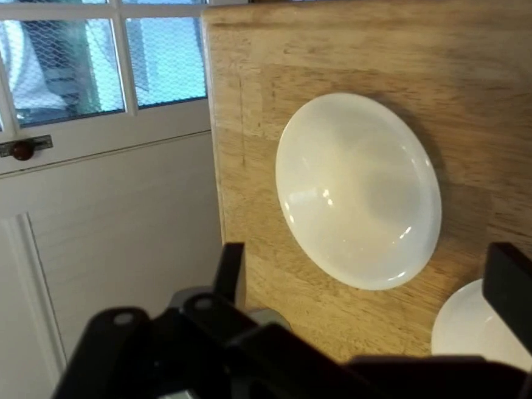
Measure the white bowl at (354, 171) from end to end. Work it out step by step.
True span ≈ 13.2 cm
Opposite edges: (312, 100), (403, 282)
Span in pixels = sqrt((403 - 312)^2 + (282 - 100)^2) = 203 px
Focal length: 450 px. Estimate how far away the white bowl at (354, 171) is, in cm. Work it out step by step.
Distance = focal length * true span / span in pixels = 450 * 13.2 / 203 = 29.3 cm
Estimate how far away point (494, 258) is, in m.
0.153
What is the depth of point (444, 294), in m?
0.307
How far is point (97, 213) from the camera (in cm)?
137.2
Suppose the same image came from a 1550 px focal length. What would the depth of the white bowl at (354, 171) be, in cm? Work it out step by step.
Distance = focal length * true span / span in pixels = 1550 * 13.2 / 203 = 100.8 cm
